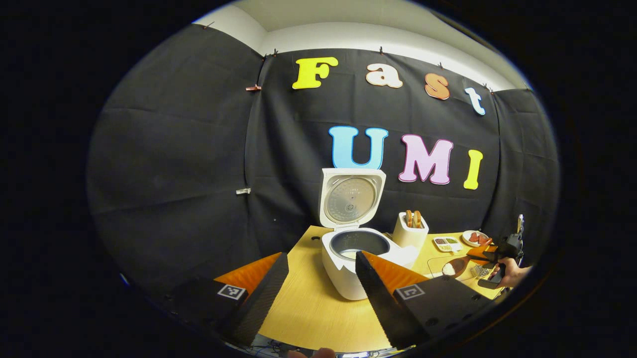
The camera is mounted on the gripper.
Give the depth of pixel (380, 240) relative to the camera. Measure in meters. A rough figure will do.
About 0.51 meters
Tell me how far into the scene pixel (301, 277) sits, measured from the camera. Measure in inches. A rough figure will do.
About 18 inches
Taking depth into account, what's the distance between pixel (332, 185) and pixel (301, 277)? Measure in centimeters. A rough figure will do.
About 39 centimeters
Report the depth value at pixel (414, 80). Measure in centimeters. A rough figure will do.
About 68 centimeters
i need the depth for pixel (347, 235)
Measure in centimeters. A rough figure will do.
About 57 centimeters
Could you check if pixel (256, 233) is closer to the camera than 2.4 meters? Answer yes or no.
Yes
